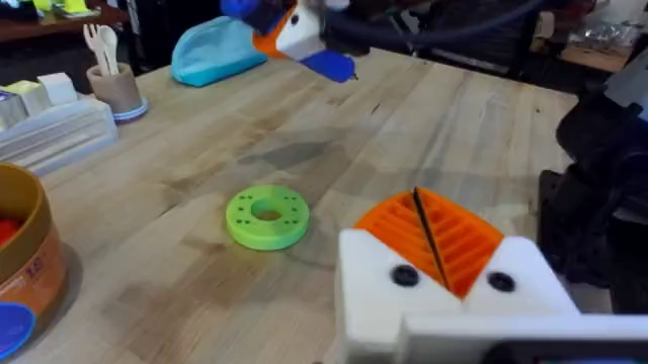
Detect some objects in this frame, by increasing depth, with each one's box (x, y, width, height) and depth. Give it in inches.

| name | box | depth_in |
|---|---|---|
| green plastic ring | [226, 185, 84, 66] | 16.1 |
| wooden fork | [83, 24, 27, 53] | 20.8 |
| brown cup | [86, 63, 56, 51] | 20.8 |
| blue coaster | [113, 97, 35, 26] | 21.2 |
| blue pouch | [171, 16, 96, 71] | 27.3 |

